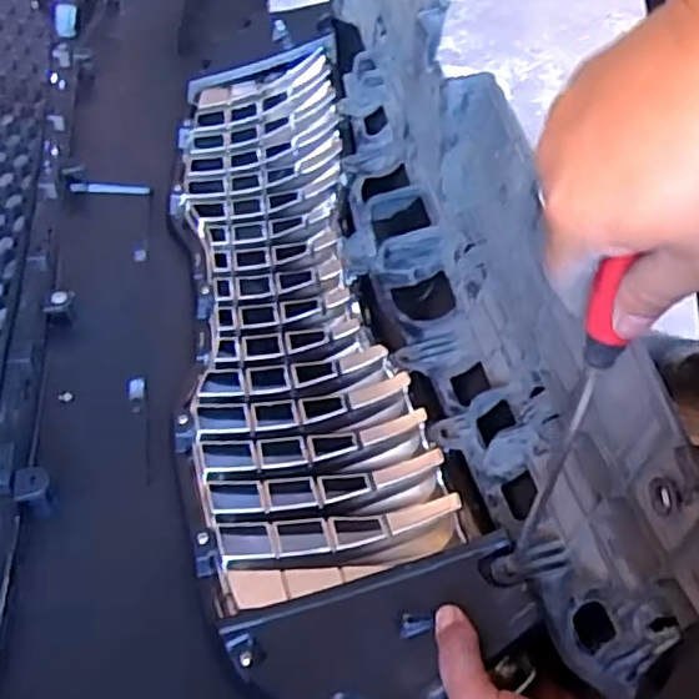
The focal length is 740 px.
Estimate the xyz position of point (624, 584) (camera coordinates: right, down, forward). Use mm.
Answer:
(138, 118, 373)

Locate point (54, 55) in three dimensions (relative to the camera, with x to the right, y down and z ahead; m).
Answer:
(-0.366, -0.364, 0.921)

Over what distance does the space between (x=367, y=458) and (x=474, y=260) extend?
17.9 centimetres

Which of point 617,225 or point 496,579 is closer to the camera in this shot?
point 617,225

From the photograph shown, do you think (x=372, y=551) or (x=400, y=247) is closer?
(x=372, y=551)

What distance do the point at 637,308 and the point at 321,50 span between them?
0.71 m

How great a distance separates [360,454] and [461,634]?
0.20 metres

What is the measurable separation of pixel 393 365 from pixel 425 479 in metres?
0.12

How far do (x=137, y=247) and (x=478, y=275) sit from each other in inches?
15.55

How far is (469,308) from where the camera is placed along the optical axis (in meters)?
0.59

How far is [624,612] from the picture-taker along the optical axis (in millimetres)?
370

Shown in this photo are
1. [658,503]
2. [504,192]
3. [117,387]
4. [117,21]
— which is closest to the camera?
[658,503]

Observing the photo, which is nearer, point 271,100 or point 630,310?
point 630,310

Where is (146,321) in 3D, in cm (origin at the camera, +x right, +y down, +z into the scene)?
(-19.8, -2.7, 72.6)

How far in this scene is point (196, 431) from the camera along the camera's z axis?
59.5 cm

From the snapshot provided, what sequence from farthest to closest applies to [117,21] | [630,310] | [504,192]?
[117,21] → [504,192] → [630,310]

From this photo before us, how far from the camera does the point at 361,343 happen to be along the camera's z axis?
666 millimetres

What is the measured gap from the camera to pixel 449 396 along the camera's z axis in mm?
563

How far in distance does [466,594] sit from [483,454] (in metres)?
0.11

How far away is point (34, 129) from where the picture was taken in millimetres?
841

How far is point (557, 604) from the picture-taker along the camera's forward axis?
42.3cm

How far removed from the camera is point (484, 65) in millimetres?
1136

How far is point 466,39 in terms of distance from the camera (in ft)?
3.86
